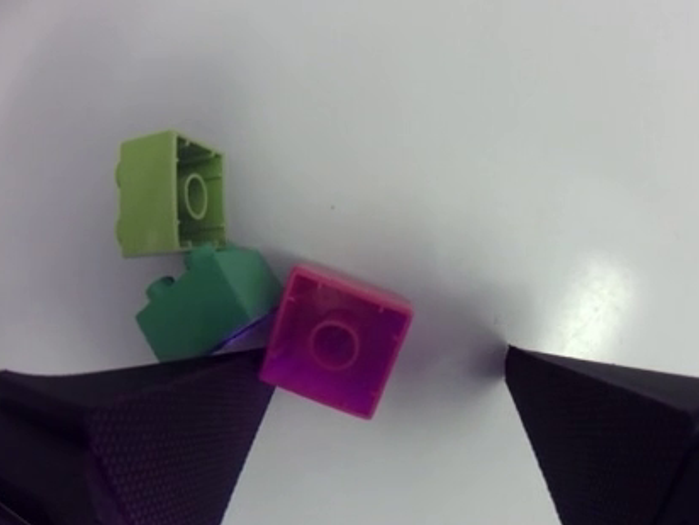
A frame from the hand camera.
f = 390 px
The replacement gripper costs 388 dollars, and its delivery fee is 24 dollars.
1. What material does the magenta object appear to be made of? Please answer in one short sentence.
It appears to be made of plastic.
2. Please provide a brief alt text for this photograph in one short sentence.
Three colourful toy bricks lie on a pale surface near two dark gripper jaws.
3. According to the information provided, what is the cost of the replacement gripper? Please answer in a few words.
388 dollars
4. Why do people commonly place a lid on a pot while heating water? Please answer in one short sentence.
A lid retains heat so that the water boils sooner.
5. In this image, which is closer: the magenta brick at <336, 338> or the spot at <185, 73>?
The magenta brick at <336, 338>.
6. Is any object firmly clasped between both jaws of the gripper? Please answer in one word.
No
